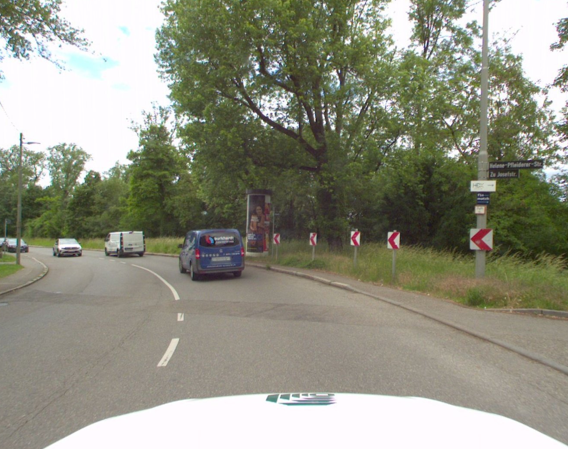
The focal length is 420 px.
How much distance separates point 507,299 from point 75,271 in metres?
21.0

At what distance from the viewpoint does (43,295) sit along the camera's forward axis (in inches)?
527

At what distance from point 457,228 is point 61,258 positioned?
28.9 m

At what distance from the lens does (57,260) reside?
31.4 metres

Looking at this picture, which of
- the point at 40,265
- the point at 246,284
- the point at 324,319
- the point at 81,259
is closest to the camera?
the point at 324,319

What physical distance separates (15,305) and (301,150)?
586 inches

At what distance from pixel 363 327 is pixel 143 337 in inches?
143

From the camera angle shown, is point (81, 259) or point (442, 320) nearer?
point (442, 320)

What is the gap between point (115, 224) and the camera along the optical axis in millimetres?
56438

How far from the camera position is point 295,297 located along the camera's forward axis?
33.9 feet

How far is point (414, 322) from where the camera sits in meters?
7.06

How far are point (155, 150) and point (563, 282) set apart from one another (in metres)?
45.2

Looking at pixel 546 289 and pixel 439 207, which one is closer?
pixel 546 289

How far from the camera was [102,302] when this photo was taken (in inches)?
443

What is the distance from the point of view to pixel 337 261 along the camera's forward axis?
641 inches

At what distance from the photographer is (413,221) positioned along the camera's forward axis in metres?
19.6

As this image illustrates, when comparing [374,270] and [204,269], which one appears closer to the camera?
[374,270]

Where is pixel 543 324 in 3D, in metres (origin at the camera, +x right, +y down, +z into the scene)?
(4.27, 1.62, 6.76)

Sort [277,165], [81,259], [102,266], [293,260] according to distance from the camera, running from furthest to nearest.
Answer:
1. [81,259]
2. [102,266]
3. [277,165]
4. [293,260]

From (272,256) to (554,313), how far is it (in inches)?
621

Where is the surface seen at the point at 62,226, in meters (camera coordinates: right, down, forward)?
(-35.50, 0.45, 68.59)

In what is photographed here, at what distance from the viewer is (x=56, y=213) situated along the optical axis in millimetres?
74714

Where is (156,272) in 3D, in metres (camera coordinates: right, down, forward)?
(-5.72, 2.17, 19.08)
